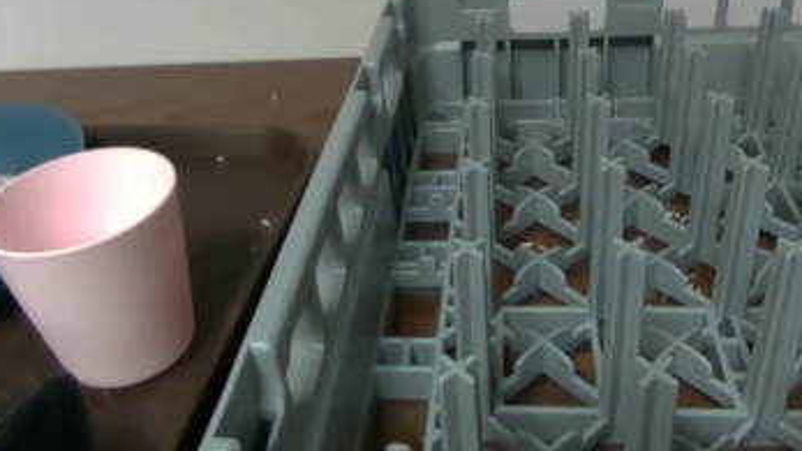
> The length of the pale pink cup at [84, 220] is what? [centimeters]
10.1 cm
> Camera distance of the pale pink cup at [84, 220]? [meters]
0.333 m
